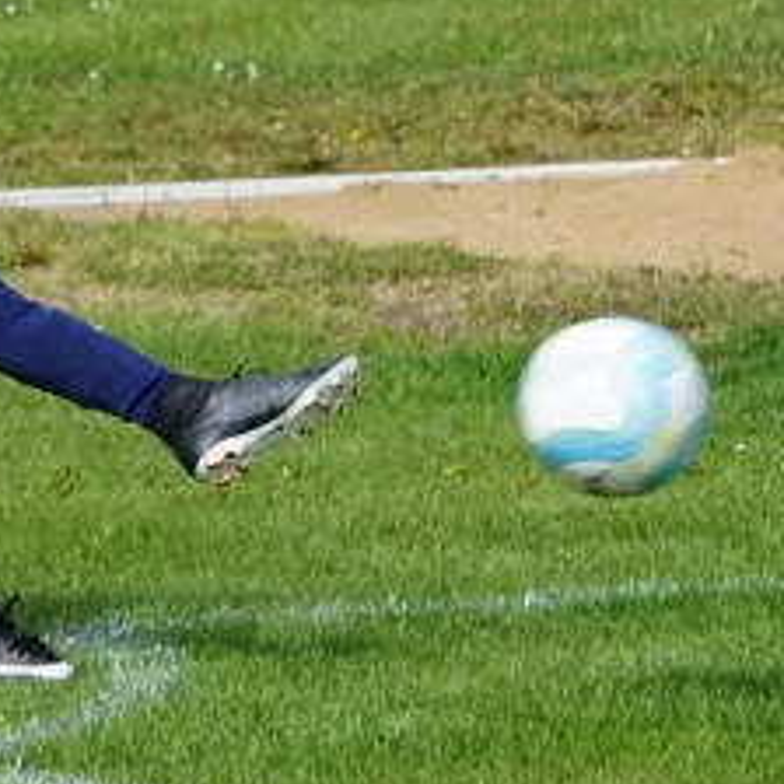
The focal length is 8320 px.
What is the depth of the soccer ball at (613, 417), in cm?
1377.1
